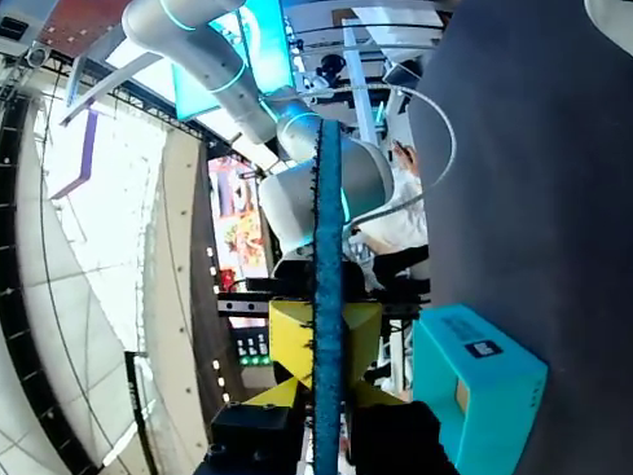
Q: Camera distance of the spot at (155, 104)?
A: Roughly 4.10m.
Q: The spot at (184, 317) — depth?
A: Roughly 5.14m.
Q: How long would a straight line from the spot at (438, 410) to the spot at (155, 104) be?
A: Roughly 5.75m.
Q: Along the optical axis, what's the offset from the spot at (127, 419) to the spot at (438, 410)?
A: Roughly -2.64m.
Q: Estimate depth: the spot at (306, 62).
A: Roughly 3.16m.
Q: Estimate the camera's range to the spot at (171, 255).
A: Roughly 5.15m.
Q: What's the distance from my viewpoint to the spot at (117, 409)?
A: Roughly 3.10m.
